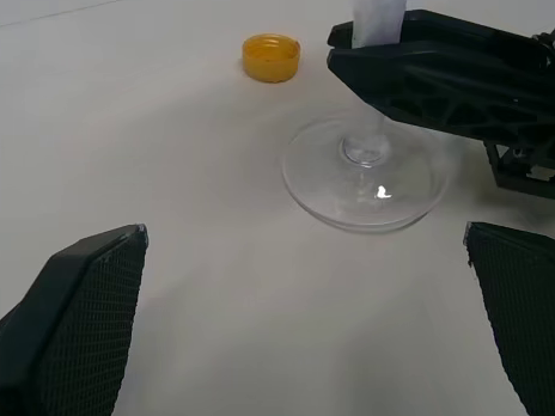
What's the depth to the point at (541, 356)?
Answer: 77 millimetres
What's the depth to the point at (316, 390)?
Answer: 141 millimetres
What's the depth to the point at (162, 169)?
Answer: 196 millimetres
